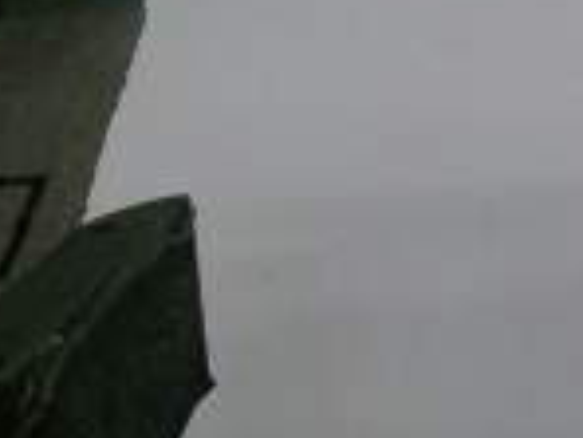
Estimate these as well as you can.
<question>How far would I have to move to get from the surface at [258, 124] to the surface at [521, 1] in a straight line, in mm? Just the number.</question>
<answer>77</answer>
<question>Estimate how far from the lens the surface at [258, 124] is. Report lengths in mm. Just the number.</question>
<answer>212</answer>
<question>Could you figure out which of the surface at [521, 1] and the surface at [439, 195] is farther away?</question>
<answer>surface at [521, 1]</answer>
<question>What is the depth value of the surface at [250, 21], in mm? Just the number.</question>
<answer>237</answer>
